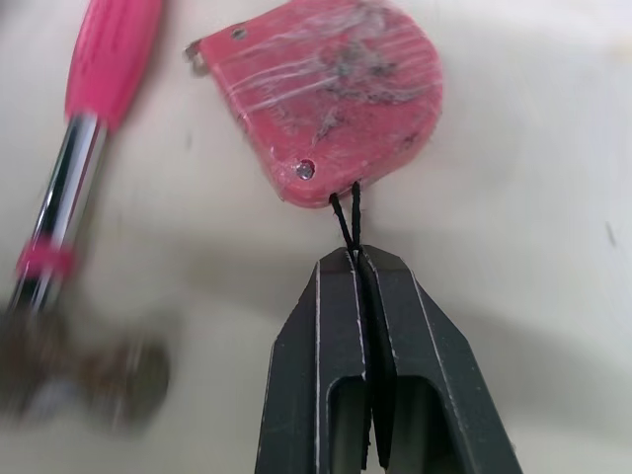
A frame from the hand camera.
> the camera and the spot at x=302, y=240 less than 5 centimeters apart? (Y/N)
N
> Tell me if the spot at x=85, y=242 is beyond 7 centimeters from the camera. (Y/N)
Y
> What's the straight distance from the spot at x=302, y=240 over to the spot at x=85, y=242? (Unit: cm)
6 centimeters
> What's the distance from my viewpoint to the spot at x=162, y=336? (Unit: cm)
10 centimeters
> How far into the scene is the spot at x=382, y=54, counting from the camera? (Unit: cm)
11 centimeters
